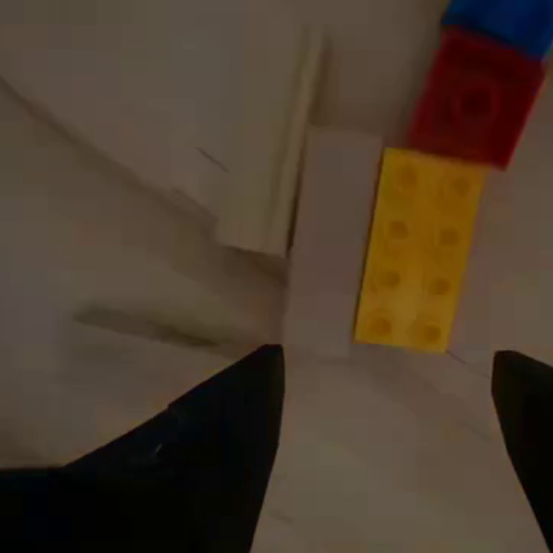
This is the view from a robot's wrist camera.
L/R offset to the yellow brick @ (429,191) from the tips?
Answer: right by 1.5 cm
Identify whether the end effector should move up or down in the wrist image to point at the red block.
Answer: up
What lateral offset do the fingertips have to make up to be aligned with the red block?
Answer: right by 2.9 cm
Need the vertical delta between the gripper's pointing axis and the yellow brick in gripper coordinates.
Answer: up by 2.7 cm
